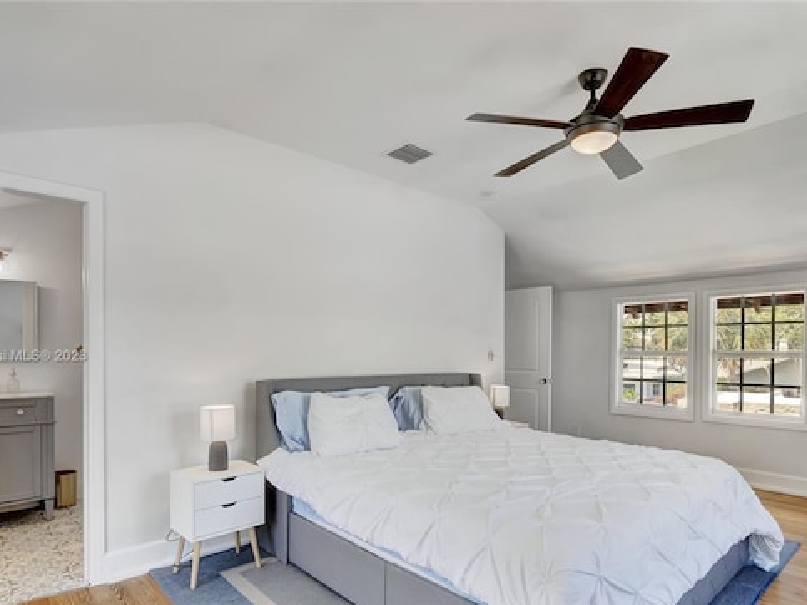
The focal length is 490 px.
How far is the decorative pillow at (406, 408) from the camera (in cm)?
412.9
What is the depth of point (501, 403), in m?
4.945
